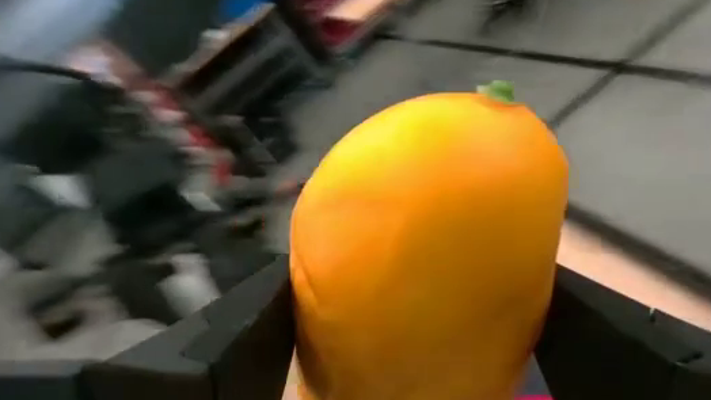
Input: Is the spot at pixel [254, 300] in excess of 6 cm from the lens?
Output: Yes
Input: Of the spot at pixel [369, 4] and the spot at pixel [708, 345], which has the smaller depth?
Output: spot at pixel [708, 345]
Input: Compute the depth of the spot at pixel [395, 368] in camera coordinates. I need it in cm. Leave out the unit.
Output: 8.2
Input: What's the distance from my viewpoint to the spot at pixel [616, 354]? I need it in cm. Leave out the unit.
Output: 6.8
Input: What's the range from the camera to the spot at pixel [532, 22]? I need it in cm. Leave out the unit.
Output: 281.2
